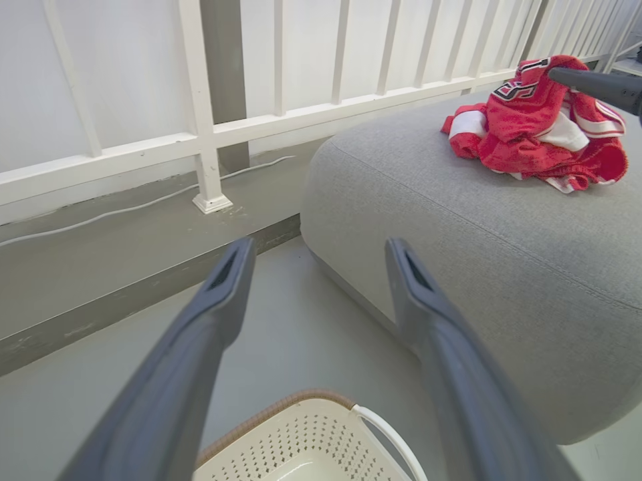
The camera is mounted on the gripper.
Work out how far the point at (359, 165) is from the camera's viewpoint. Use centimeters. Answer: 49 cm.
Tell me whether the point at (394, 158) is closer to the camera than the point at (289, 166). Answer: Yes.
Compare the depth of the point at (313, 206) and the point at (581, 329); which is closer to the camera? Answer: The point at (581, 329).
